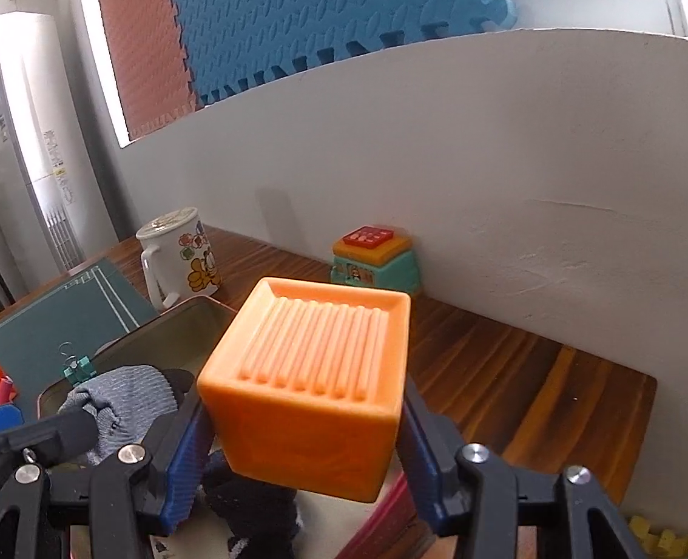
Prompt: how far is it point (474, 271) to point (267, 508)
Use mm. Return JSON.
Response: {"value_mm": 237}

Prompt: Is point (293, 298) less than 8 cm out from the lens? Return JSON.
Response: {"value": false}

